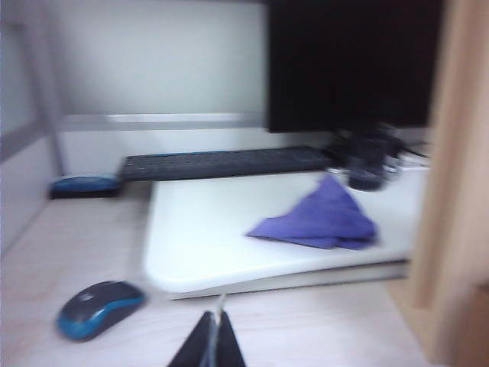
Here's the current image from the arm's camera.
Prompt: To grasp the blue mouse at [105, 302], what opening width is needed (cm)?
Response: 4.9 centimeters wide.

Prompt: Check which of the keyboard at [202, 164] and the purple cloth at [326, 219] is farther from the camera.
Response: The keyboard, it's more distant.

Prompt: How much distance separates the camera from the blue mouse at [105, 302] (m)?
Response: About 0.378 meters.

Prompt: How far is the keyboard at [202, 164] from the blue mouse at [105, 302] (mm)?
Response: Close to 386 millimeters.

